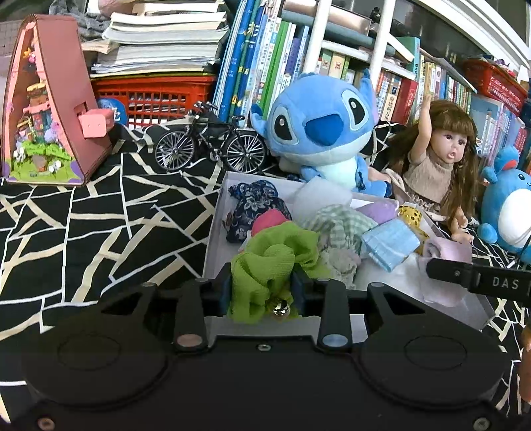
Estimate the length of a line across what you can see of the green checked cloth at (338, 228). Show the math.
Real span: about 4.9 cm
Edges: (315, 213), (361, 243)
Apparent span = sqrt((361 - 315)^2 + (243 - 213)^2) = 55 px
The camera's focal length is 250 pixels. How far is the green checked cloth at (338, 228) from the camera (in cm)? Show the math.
Distance = focal length * real span / apparent span = 250 * 4.9 / 55 = 22.3 cm
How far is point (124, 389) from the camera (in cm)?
3.7
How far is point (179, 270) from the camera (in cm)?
19.7
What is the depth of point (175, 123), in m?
0.339
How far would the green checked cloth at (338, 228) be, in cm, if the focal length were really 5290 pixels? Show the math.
Distance = focal length * real span / apparent span = 5290 * 4.9 / 55 = 471.3 cm
